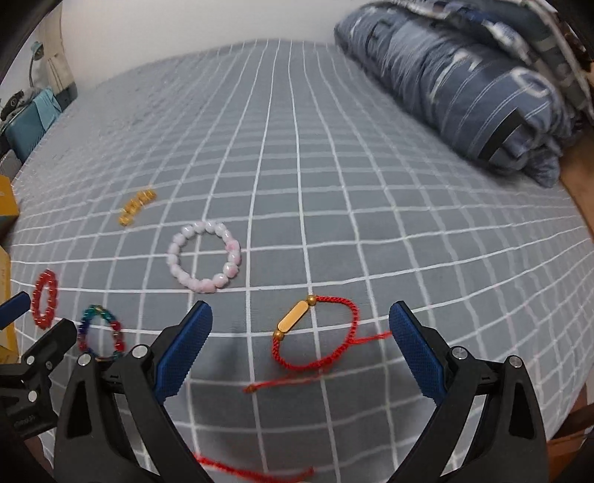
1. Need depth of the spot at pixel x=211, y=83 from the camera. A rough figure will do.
50 centimeters
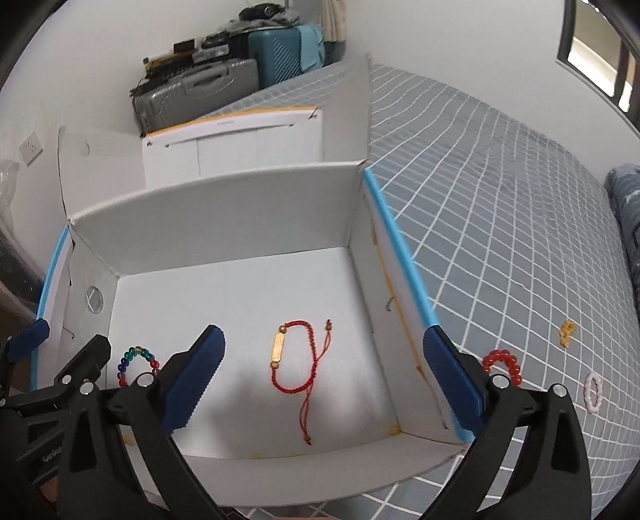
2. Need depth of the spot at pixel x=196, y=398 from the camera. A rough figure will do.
7 centimeters
